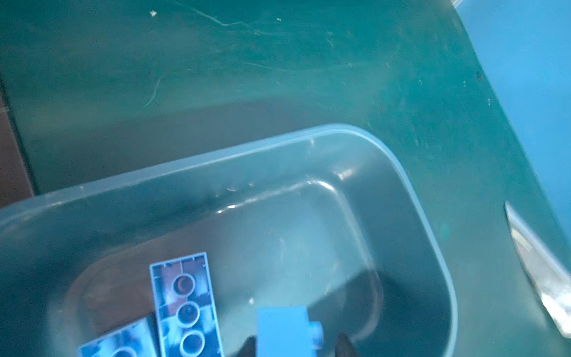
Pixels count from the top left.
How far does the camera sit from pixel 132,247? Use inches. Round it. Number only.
6
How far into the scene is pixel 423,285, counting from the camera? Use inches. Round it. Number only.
6
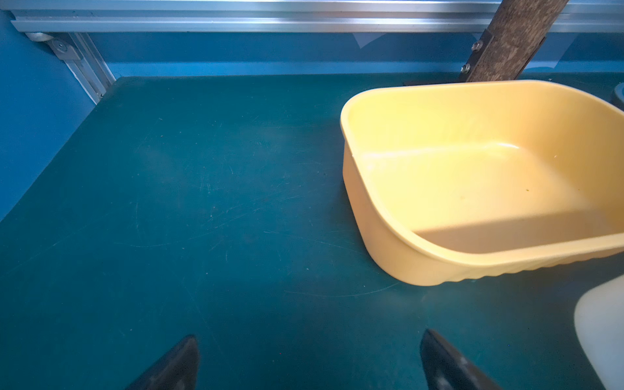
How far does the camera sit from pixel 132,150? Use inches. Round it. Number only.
10
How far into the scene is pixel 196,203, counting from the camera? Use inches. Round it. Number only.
8
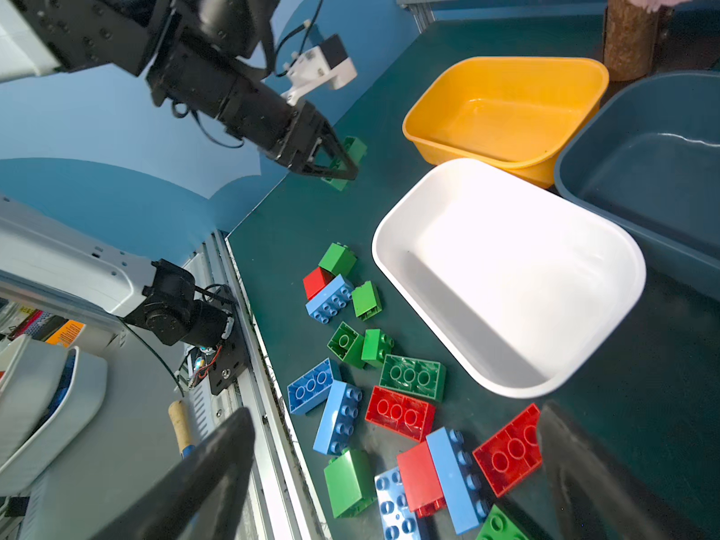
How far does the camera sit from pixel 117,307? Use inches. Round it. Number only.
16
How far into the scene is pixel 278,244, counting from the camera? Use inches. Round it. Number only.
24
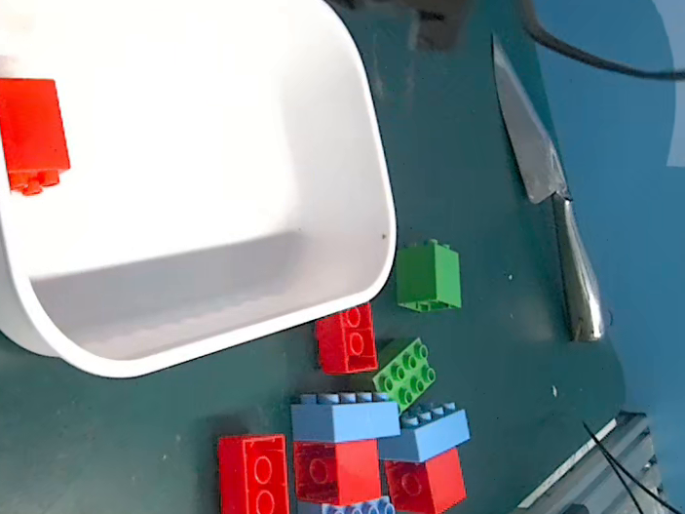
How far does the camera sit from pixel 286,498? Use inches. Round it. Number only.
14
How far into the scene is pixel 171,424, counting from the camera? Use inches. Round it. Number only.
13
